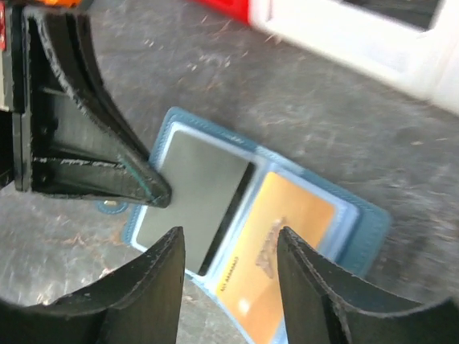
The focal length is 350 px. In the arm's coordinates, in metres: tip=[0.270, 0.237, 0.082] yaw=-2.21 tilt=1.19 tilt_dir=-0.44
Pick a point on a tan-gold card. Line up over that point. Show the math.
Tan-gold card: pixel (287, 206)
Spot straight below the gripper: (272, 244)
Gap right in the picture ≈ 0.011 m
Gap up in the picture ≈ 0.019 m
Picture right, in the arm's axes = (cos(yaw), sin(yaw)) = (cos(-2.21), sin(-2.21)) = (-0.597, -0.803)
Picture up, in the arm's axes = (-sin(yaw), cos(yaw)) = (0.803, -0.597)
Move = gap right · picture right + gap up · picture up = 0.011 · (-0.597, -0.803) + 0.019 · (0.803, -0.597) = (0.009, -0.020) m
Goal = tip + move = (0.270, 0.237) + (0.009, -0.020) = (0.279, 0.217) m
Distance to move = √(0.009² + (-0.020)²) = 0.022 m
Lined up already (within 0.02 m)? 0.022 ≥ 0.02, so no
